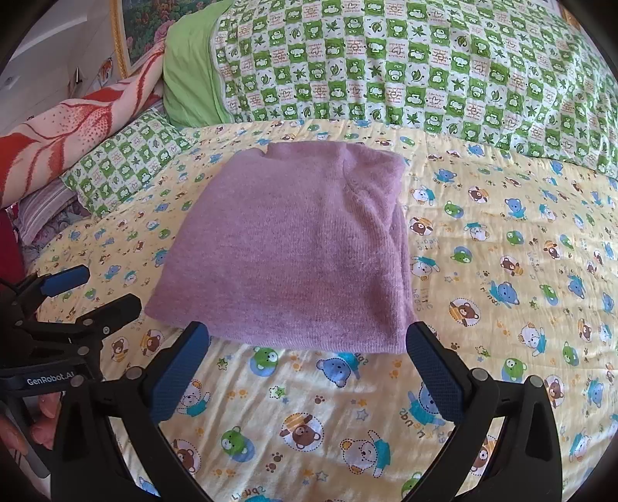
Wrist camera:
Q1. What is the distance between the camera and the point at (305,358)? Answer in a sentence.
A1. The camera is separated from the point at (305,358) by 0.180 m.

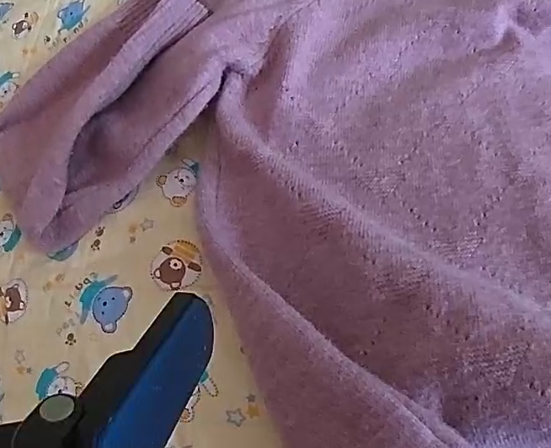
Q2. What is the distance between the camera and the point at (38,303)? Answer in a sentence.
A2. The camera is separated from the point at (38,303) by 0.298 m.

